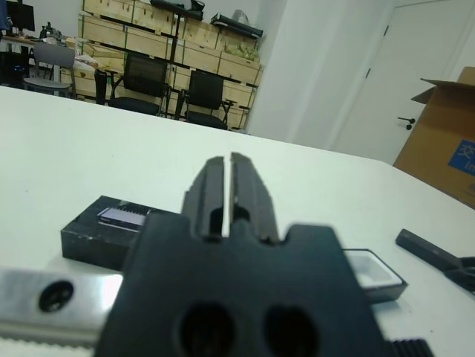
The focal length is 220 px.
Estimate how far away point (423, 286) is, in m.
0.248
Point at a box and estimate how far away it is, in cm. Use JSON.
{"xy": [99, 237], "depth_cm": 15.9}
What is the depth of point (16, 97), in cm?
48.1
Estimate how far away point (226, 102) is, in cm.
287.7
